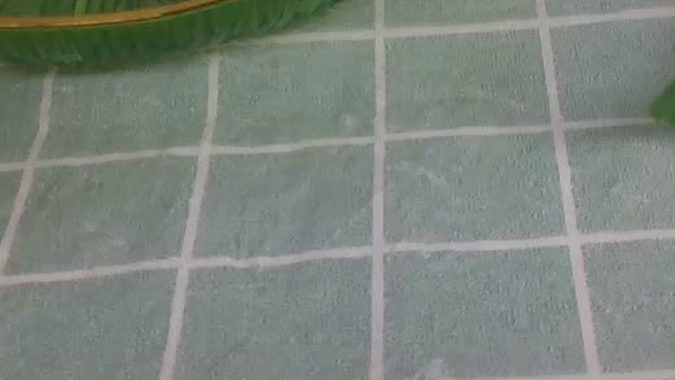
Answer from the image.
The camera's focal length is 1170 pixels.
Is the camera more than 60 cm away from the surface at column 480, row 326?
Answer: no
Which sits closer to the camera, the surface at column 42, row 310 or the surface at column 613, row 12, in this frame?
Answer: the surface at column 42, row 310
What's the depth to the surface at column 215, row 249?
Answer: roughly 29 cm
I'd like the distance from the camera to the surface at column 390, row 192.
Answer: roughly 30 cm
Is the surface at column 62, row 320 in excess of 10 cm from the lens?
Answer: yes
Looking at this photo, what's the depth of the surface at column 34, row 26?
Answer: roughly 30 cm
If you measured straight from the surface at column 34, row 26 to the surface at column 62, row 320 with a ruler, what would you get?
Answer: roughly 8 cm
